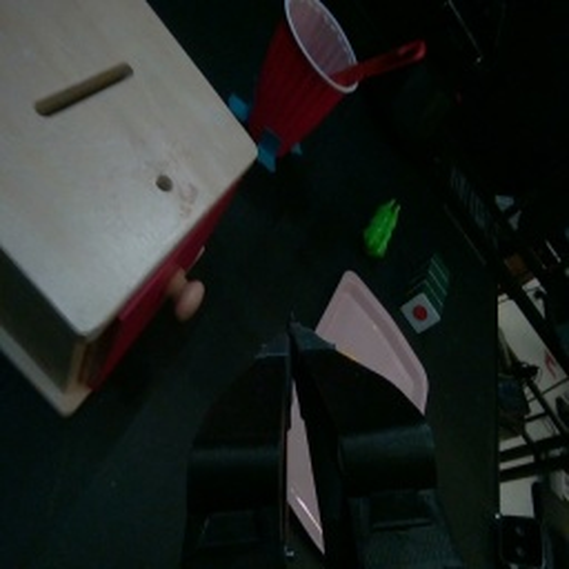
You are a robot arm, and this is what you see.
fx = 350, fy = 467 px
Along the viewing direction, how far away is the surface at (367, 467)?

2.8 inches

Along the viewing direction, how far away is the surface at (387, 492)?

2.8 inches

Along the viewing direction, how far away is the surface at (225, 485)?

2.7 inches

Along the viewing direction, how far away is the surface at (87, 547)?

7.4 inches

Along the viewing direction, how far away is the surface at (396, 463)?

2.8 inches

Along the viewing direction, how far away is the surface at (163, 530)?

8.2 inches

